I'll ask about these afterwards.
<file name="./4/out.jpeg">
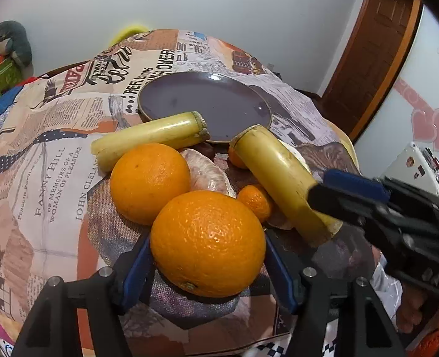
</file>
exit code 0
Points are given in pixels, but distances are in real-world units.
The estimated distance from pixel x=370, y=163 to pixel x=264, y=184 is 140.6 cm.
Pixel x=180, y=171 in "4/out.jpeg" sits 13.0 cm from the camera.
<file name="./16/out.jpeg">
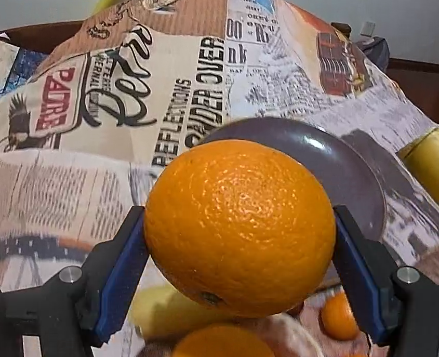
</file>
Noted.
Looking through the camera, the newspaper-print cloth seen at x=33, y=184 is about 26.4 cm away.
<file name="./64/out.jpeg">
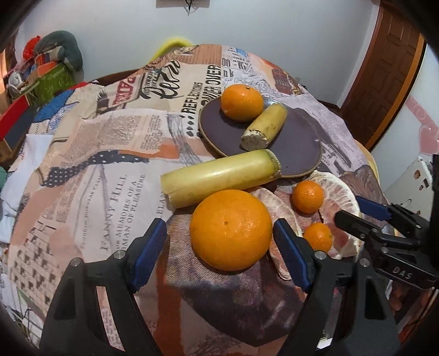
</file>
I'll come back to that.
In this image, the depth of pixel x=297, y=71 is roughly 140.6 cm.
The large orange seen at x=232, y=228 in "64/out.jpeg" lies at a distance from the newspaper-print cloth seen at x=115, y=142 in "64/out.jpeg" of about 18.3 cm.
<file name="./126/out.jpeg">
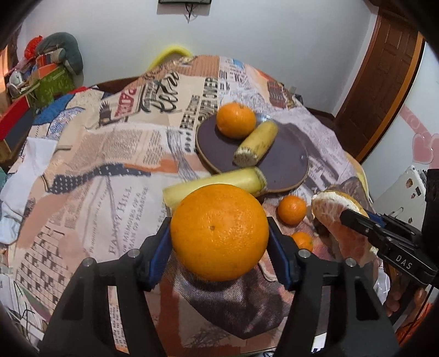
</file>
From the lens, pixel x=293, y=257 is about 7.2 cm away.
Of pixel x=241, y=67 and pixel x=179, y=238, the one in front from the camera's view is pixel x=179, y=238.
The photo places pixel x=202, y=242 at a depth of 8.3 cm.
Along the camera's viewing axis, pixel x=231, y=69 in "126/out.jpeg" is 55.1 cm out.
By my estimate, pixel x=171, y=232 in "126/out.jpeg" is 9.6 cm from the camera.
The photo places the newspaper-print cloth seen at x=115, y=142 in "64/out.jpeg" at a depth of 18.6 cm.
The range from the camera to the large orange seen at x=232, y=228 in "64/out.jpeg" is 10.5 cm.
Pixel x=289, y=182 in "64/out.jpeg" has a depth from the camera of 19.6 cm.
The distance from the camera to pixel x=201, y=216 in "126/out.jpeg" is 8.9 cm.
